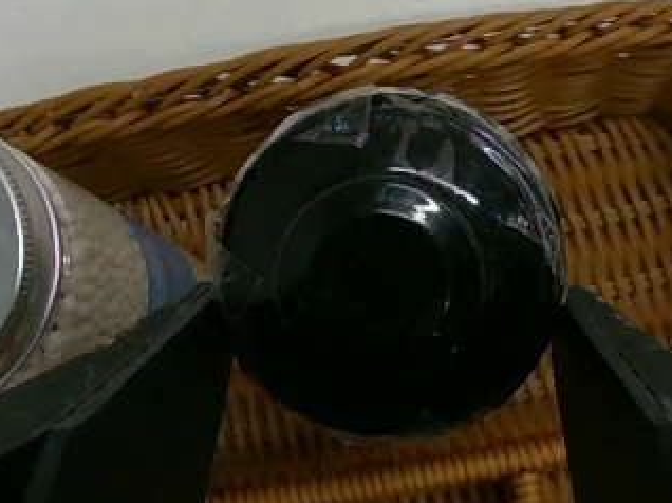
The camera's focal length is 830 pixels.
The depth at the black-topped bottle is 0.116 m.
For the black-topped bottle, the width is 0.054 m.
